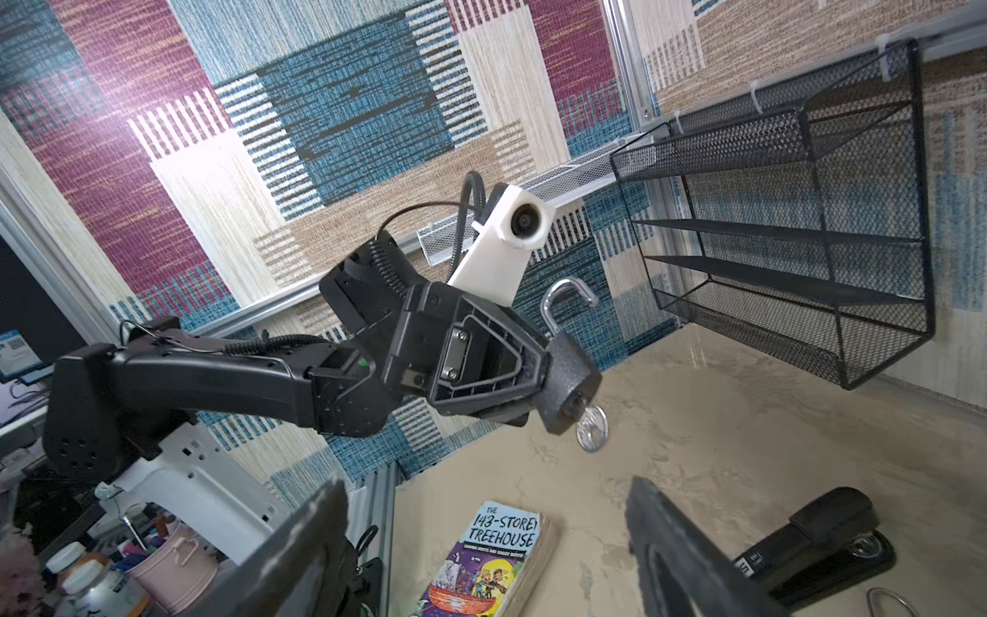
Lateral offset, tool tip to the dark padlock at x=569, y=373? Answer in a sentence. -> Measured left/right from the fingertips, the dark padlock at x=569, y=373 sits 35mm right.
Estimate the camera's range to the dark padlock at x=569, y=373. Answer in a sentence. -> The distance between the lens and the dark padlock at x=569, y=373 is 141mm.
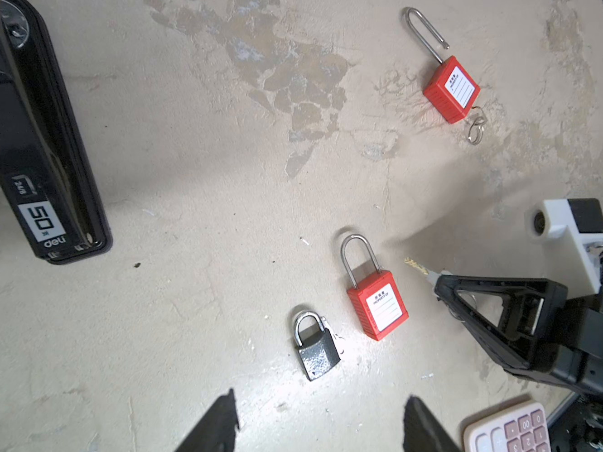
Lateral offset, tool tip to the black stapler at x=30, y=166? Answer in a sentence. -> Measured left/right from the fingertips, the black stapler at x=30, y=166 sits 148mm left.
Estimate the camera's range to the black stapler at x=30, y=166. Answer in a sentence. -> The distance between the lens and the black stapler at x=30, y=166 is 157mm.
